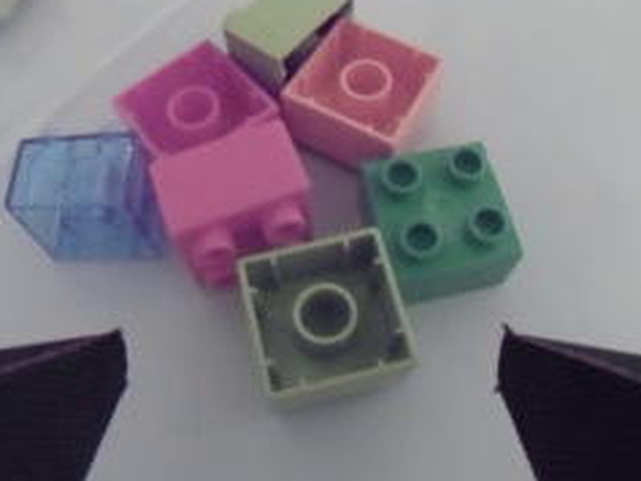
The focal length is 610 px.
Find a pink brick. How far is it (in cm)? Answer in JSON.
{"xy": [231, 185], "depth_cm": 13.0}
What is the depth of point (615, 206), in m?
0.158
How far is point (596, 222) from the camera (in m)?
0.156
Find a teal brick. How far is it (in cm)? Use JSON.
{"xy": [434, 206], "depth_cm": 13.9}
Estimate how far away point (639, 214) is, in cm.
15.7
